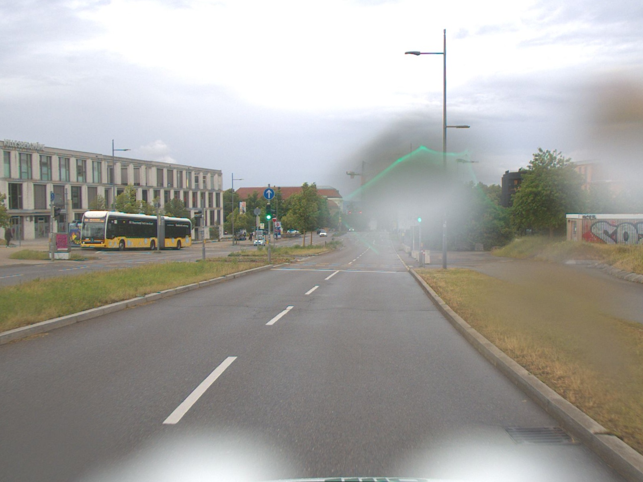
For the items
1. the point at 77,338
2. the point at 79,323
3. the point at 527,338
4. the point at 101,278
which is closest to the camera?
the point at 527,338

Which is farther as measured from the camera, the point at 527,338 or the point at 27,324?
the point at 27,324

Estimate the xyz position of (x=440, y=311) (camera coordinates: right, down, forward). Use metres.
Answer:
(2.43, 1.37, 13.20)

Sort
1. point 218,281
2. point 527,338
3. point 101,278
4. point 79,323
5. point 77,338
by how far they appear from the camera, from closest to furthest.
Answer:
point 527,338
point 77,338
point 79,323
point 101,278
point 218,281

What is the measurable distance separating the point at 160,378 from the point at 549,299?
9.41 m

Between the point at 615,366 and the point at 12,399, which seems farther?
the point at 615,366

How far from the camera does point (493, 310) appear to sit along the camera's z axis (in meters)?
12.2

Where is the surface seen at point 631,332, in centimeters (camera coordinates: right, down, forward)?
(448, 126, 924)

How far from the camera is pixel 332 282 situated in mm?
20588

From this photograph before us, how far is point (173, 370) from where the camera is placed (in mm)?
7335

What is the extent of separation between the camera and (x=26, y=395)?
615 centimetres

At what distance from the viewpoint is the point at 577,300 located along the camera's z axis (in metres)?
13.6

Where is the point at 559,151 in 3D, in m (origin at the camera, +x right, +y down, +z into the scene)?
(17.56, -6.30, 47.38)

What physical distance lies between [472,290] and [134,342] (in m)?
10.0

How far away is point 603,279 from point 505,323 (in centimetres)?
1054

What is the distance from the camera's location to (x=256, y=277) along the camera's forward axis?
22.8m

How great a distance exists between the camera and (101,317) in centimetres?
1149

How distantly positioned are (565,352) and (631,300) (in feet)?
21.5

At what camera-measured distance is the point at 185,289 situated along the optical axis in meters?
17.4

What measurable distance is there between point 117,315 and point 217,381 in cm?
583

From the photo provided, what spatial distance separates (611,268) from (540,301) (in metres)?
12.1

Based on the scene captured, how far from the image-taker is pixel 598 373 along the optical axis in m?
6.69

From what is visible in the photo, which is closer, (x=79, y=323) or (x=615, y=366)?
(x=615, y=366)
